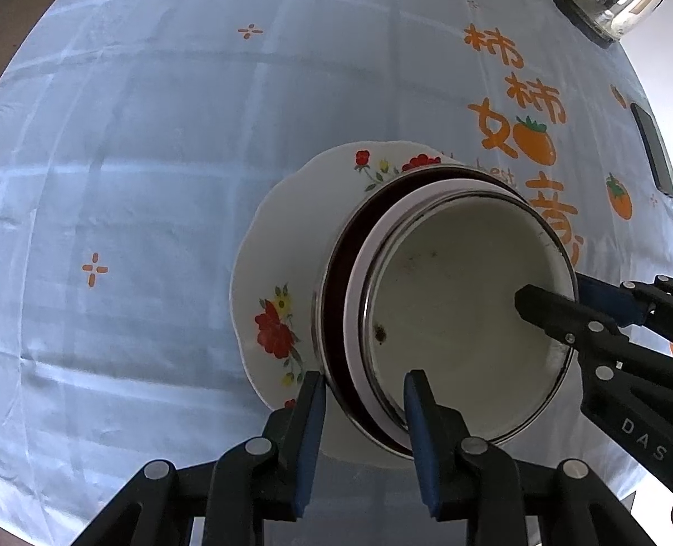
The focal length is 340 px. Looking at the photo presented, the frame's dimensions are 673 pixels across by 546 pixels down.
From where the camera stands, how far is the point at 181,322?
0.19 meters

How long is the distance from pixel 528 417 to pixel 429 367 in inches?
2.22

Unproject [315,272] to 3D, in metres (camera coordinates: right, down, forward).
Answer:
(-0.011, 0.000, 0.185)

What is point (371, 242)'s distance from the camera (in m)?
0.12

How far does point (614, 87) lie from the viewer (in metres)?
0.36

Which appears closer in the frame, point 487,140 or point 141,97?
point 141,97

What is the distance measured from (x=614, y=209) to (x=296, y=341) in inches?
14.67

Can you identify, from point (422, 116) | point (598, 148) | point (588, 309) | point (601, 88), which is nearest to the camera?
point (588, 309)

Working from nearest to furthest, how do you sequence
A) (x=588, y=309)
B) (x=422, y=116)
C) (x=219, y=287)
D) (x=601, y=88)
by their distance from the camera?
(x=588, y=309), (x=219, y=287), (x=422, y=116), (x=601, y=88)

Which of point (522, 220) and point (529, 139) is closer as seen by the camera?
point (522, 220)

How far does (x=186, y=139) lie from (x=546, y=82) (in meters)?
0.38

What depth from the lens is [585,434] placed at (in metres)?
0.23

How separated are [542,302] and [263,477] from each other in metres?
0.14

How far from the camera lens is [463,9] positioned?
29.4cm

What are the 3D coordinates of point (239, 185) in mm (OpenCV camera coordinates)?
(-62, -56, 209)

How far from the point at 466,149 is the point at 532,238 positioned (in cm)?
14.2

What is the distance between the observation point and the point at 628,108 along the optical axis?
357 millimetres

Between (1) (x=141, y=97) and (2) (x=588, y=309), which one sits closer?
(2) (x=588, y=309)

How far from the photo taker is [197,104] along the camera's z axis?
212mm

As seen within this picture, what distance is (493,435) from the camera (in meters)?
0.13

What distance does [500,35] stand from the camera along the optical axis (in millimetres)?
297

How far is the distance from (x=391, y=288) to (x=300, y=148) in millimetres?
121

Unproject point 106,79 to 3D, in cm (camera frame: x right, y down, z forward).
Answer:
(-19.2, -16.1, 20.0)
